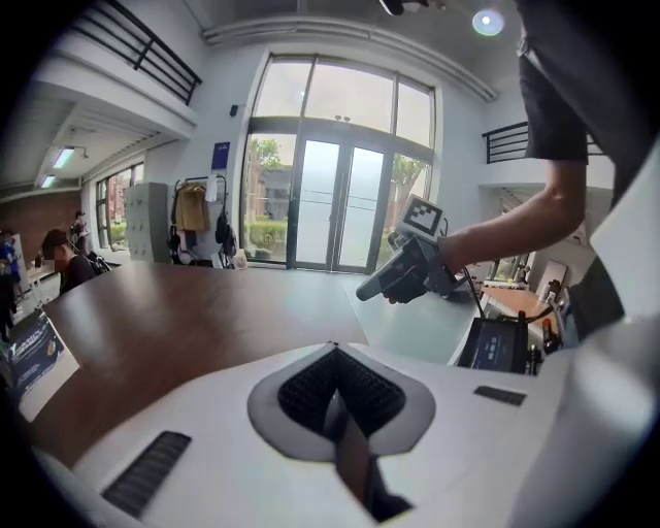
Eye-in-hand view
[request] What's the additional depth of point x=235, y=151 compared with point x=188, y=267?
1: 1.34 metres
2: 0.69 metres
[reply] 1
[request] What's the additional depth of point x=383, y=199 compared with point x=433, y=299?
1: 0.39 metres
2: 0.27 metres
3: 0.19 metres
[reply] 1
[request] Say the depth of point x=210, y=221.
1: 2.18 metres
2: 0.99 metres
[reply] 1
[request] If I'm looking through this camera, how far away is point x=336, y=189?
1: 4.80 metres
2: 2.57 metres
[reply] 2
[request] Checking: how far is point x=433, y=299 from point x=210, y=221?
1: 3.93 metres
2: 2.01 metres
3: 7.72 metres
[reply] 1
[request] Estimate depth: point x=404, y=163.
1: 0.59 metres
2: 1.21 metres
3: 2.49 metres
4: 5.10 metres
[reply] 3
